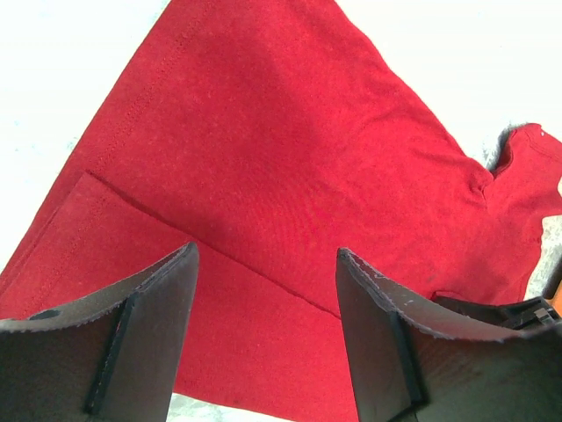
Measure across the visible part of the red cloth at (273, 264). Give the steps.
Physical size ≈ 36.0 cm
Edge pixels: (196, 397), (388, 69)
Size in the image = sqrt((388 - 196)^2 + (397 - 69)^2) = 380 px
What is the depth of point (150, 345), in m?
0.10
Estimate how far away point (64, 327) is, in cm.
6.0
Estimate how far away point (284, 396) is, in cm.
35.9
